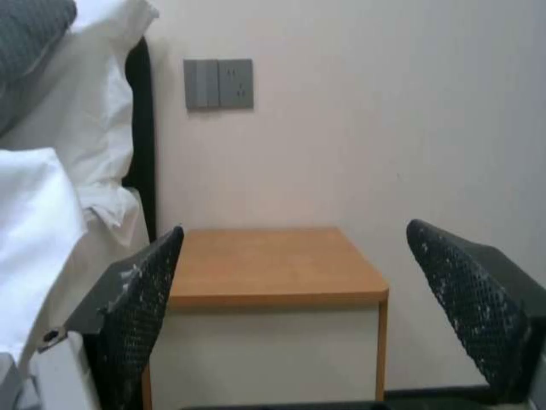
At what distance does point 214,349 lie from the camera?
43.8 cm

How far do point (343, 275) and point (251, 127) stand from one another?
0.384 meters

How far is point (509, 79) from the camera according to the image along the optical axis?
0.683 m

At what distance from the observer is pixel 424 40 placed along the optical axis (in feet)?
2.165

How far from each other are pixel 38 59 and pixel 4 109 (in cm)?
8.0

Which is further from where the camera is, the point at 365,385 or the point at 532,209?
the point at 532,209

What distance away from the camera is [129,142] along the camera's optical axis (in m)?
0.578

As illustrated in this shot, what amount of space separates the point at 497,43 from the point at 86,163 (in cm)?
94.1

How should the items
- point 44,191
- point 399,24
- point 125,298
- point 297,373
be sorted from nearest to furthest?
point 125,298 < point 44,191 < point 297,373 < point 399,24

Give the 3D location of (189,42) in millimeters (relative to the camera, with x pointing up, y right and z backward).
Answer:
(306, -209, -679)

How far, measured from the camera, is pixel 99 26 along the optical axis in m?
0.569

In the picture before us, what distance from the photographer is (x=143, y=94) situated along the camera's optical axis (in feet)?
2.166

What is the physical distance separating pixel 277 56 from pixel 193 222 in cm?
38.5

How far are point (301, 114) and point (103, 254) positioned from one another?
0.490 meters

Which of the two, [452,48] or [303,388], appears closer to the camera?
[303,388]

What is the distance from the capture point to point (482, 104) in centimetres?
68.8

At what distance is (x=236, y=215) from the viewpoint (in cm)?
73.4

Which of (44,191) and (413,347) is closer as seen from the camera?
(44,191)

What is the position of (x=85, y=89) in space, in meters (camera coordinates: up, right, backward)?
(0.175, -0.371, -0.536)

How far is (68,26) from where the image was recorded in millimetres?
475

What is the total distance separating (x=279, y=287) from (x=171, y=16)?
1.867ft

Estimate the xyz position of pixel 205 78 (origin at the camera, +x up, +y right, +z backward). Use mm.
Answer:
(242, -170, -689)

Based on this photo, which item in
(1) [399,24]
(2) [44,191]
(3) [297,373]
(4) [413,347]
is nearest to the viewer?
(2) [44,191]
